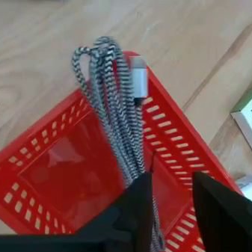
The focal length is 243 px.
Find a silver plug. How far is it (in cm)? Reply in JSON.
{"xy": [140, 75], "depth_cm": 13.7}
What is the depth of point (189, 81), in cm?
23.1
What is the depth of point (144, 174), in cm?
10.3
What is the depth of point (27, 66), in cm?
16.3
